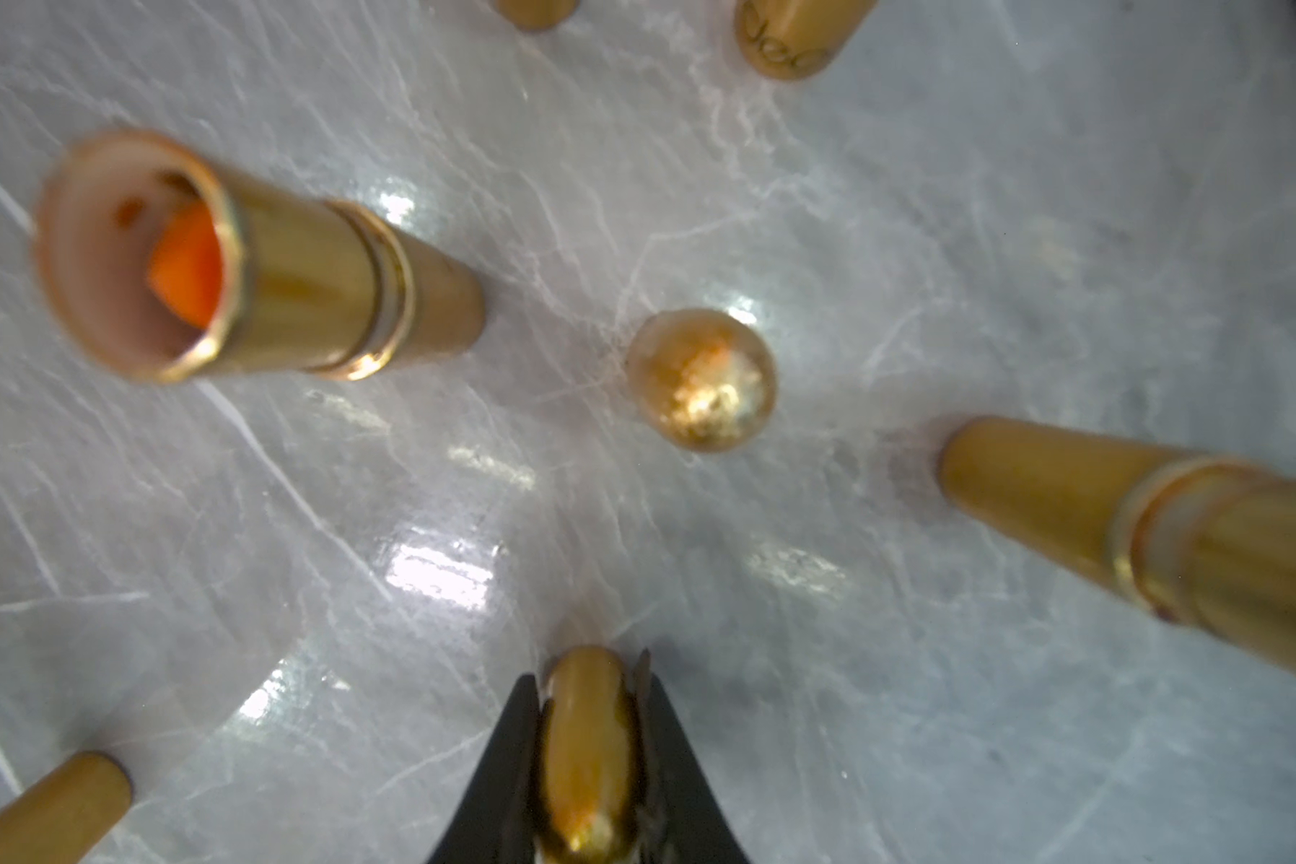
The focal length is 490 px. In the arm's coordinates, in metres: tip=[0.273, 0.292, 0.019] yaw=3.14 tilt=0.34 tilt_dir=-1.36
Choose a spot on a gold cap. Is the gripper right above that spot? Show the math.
Gold cap: pixel (589, 749)
Going straight down, the gripper lands at: (591, 700)
Error right in the image ≈ 0.001 m
Error up in the image ≈ 0.004 m
Image right, in the arm's axes = (cos(yaw), sin(yaw)) = (cos(3.14), sin(3.14)) = (-1.000, 0.002)
Image up, in the arm's axes = (-sin(yaw), cos(yaw)) = (-0.002, -1.000)
Move = error right × image right + error up × image up = 0.001 × (-1.000, 0.002) + 0.004 × (-0.002, -1.000) = (-0.001, -0.004) m
Target = tip + move = (0.273, 0.292) + (-0.001, -0.004) = (0.272, 0.288) m
Distance to move = √((-0.001)² + (-0.004)²) = 0.004 m
Lined up (within 0.02 m)? 0.004 < 0.02, so yes
